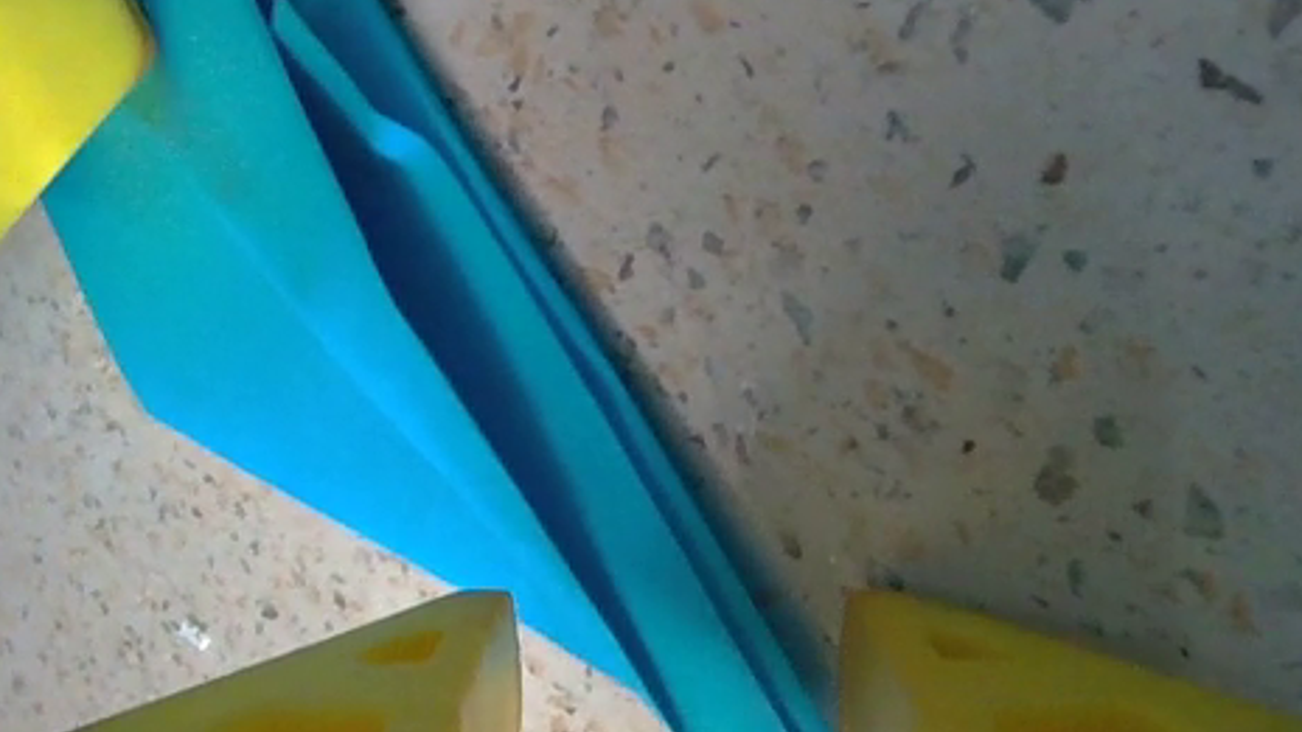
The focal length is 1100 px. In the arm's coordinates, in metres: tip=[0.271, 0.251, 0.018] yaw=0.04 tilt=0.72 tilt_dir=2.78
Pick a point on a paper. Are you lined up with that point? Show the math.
Paper: pixel (267, 312)
Spot straight below the gripper: (737, 606)
Offset right in the image ≈ -0.074 m
Offset up in the image ≈ 0.015 m
Image right, in the arm's axes = (cos(yaw), sin(yaw)) = (cos(0.04), sin(0.04)) = (0.999, 0.040)
Image up, in the arm's axes = (-sin(yaw), cos(yaw)) = (-0.040, 0.999)
Move = offset right × image right + offset up × image up = -0.074 × (0.999, 0.040) + 0.015 × (-0.040, 0.999) = (-0.075, 0.012) m
Goal = tip + move = (0.271, 0.251) + (-0.075, 0.012) = (0.196, 0.263) m
Distance to move = √((-0.075)² + 0.012²) = 0.076 m
Lined up (within 0.02 m)? 0.076 ≥ 0.02, so no
